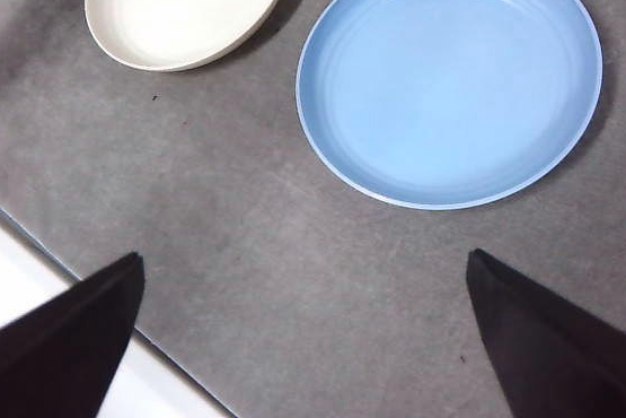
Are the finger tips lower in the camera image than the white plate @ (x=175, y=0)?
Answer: Yes.
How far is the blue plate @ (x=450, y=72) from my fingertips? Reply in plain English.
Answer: The blue plate @ (x=450, y=72) sits 27.6cm from the gripper's fingertips.
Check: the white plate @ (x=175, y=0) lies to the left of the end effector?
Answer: yes
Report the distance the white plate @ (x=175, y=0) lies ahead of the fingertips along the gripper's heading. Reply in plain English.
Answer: The along-axis distance from the fingertips to the white plate @ (x=175, y=0) works out to 38.4cm.
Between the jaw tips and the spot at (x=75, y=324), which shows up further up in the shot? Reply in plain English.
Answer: In the shot, the jaw tips appear further up.
